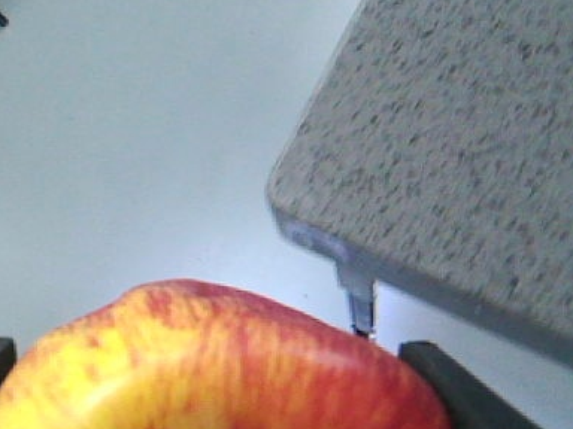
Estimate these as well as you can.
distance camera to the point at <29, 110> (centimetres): 129.7
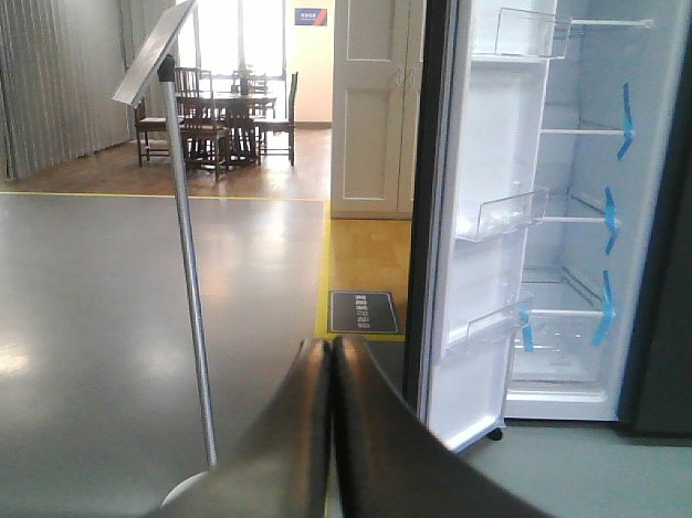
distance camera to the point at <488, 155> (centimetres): 122.2
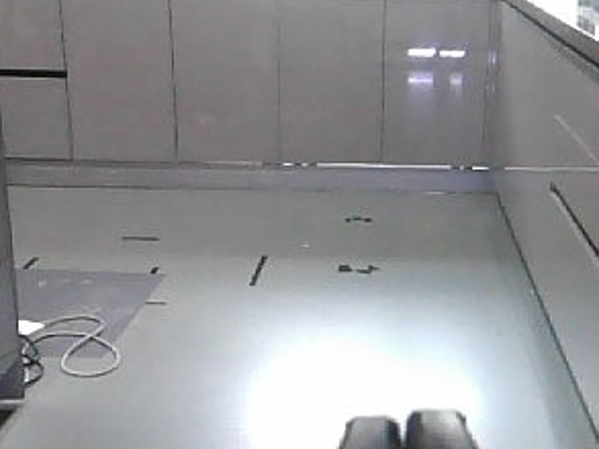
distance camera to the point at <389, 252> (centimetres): 322.1
